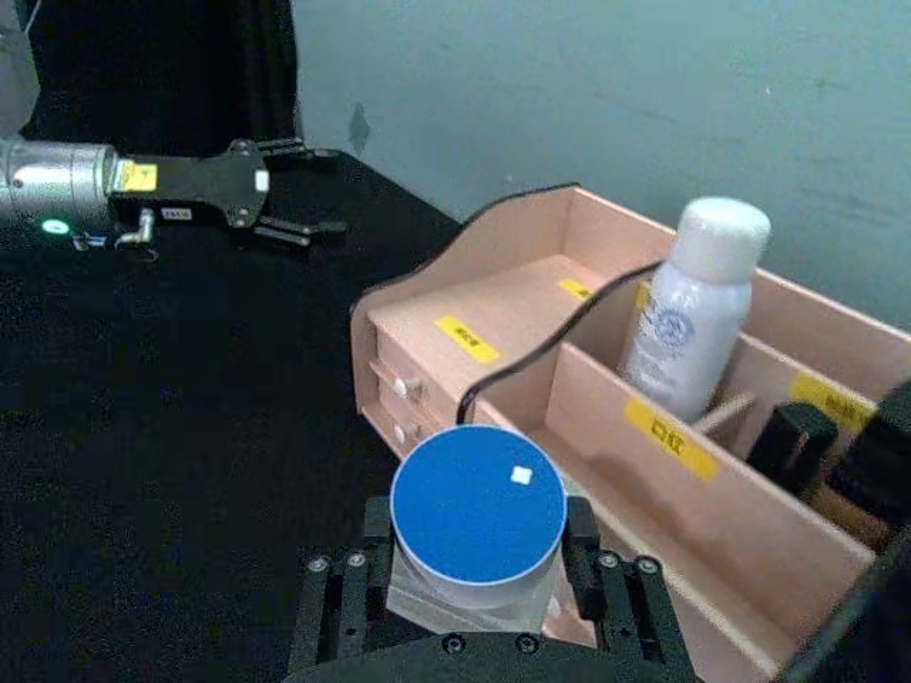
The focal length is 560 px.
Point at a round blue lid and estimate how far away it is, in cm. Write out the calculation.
Position in the image: (478, 497)
Endpoints: (390, 504), (565, 504)
Span in pixels = 565 - 390 = 175 px
True span ≈ 4.6 cm
Distance = focal length * true span / span in pixels = 560 * 4.6 / 175 = 14.7 cm
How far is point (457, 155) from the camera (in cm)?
65.8
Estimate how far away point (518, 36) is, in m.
0.524
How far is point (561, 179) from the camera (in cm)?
53.5
